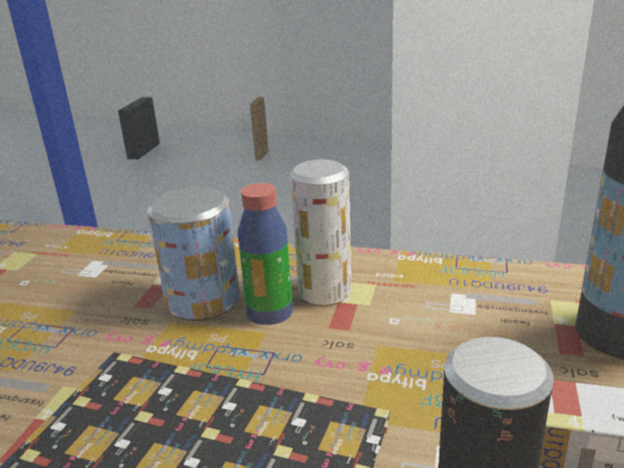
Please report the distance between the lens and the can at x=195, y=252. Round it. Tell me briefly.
I'd estimate 55 cm.

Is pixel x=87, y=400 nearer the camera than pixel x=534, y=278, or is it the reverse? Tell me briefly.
Pixel x=87, y=400 is the nearer one.

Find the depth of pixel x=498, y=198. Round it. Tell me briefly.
176 cm.

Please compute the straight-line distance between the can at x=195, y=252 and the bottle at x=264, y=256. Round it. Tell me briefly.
The distance is about 6 cm.

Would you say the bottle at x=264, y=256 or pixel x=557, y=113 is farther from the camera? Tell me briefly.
It's pixel x=557, y=113.

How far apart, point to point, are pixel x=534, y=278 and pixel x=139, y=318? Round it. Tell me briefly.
Roughly 39 cm in a straight line.

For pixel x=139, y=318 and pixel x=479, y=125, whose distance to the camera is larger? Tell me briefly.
Farther: pixel x=479, y=125

